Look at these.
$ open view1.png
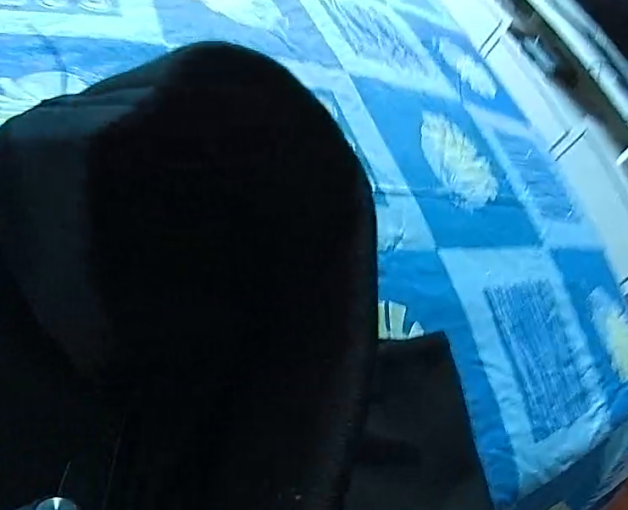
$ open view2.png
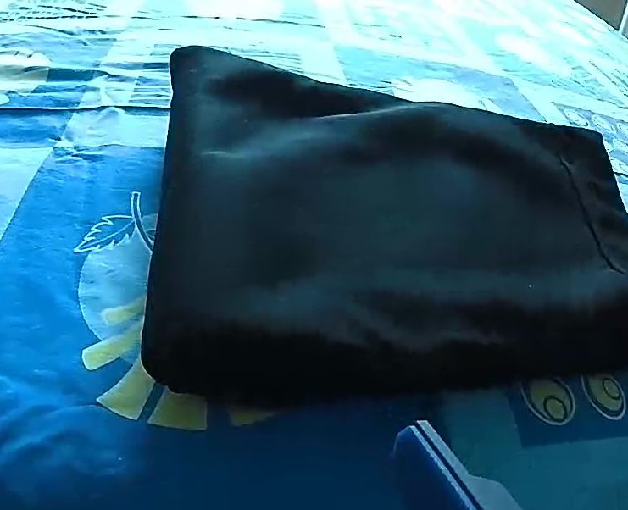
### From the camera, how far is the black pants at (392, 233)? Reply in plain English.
From where the picture was taken, the black pants at (392, 233) are about 23.6 cm away.

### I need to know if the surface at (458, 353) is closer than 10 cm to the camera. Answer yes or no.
no

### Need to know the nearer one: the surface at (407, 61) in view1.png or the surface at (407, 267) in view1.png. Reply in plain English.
Looking at the surface at (407, 61) in view1.png and the surface at (407, 267) in view1.png, the camera sits closer to the surface at (407, 267) in view1.png.

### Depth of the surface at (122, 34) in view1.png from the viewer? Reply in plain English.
From the lens, the surface at (122, 34) in view1.png is about 45.0 cm away.

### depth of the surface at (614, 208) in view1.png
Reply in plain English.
The distance between the camera and the surface at (614, 208) in view1.png comes out to 137.2 cm.

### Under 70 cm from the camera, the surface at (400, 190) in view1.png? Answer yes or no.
yes

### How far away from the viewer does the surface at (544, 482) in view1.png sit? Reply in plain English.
From where the picture was taken, the surface at (544, 482) in view1.png is about 40.9 cm away.

